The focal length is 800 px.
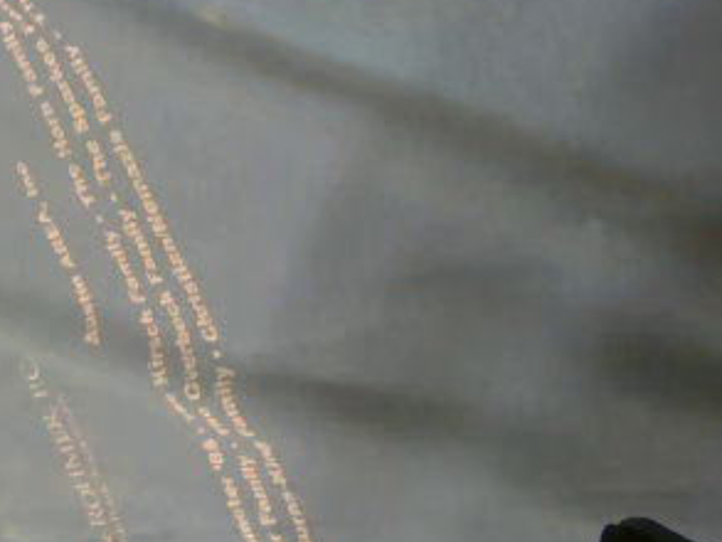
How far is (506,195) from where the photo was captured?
17.2cm

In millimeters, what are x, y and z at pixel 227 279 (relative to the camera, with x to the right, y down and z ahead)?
(-34, 2, 201)

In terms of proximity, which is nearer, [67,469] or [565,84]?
[565,84]

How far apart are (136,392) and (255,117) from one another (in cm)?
8.8

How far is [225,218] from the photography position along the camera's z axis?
196 mm

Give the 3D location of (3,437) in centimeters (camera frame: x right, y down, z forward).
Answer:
(-11.7, 5.5, 24.7)

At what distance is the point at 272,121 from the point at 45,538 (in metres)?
0.165

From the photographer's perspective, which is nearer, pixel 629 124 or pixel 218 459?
pixel 629 124

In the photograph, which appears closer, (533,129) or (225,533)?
(533,129)

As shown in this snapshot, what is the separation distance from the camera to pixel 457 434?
19.1 cm

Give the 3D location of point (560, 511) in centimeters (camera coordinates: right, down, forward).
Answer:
(4.3, 5.4, 18.8)

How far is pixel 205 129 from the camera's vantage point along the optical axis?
190 millimetres

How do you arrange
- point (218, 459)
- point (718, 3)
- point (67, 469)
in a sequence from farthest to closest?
point (67, 469) → point (218, 459) → point (718, 3)

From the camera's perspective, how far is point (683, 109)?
158 mm

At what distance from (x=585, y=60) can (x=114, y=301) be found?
5.20 inches

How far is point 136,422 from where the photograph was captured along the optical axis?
22.4cm

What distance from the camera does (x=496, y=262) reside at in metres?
0.177

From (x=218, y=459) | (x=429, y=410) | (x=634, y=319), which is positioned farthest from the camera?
(x=218, y=459)

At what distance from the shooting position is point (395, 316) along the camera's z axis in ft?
0.617

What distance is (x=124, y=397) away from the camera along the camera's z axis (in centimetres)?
22.4

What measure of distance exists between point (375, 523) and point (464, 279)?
70 millimetres

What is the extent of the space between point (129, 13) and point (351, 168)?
0.221 feet

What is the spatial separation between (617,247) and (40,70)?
0.481 feet
